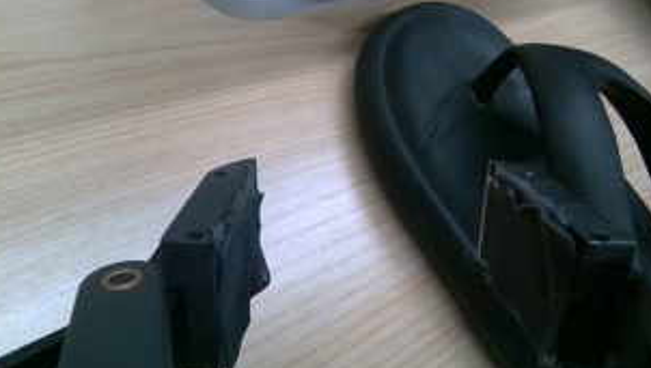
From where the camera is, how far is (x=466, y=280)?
0.173 meters

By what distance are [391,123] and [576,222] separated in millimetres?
121

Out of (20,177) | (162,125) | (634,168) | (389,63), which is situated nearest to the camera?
(20,177)

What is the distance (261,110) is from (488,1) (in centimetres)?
17.5

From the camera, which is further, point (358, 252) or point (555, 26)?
point (555, 26)

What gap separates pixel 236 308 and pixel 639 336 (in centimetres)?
6.5

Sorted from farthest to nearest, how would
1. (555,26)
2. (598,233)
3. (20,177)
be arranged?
(555,26), (20,177), (598,233)

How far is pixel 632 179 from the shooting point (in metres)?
0.259

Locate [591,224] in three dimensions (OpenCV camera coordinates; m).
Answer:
(0.044, 0.007, 0.076)

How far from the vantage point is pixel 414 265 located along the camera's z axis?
0.190 meters

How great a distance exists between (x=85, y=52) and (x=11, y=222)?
74 millimetres

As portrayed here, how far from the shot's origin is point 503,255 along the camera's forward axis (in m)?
0.097

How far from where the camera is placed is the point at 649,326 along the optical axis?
64 millimetres

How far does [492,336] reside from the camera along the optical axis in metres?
0.171

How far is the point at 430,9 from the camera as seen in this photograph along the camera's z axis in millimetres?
233

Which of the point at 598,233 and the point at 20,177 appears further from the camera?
the point at 20,177

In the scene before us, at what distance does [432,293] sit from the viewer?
0.615 feet

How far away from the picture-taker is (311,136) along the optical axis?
20.2 centimetres

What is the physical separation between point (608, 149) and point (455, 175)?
0.186 ft

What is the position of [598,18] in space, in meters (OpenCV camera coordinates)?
(0.188, -0.114, 0.321)

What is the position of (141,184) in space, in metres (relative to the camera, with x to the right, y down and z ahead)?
(-0.067, 0.000, 0.169)

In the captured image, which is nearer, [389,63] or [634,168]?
[389,63]

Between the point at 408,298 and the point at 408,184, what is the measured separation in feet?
0.147
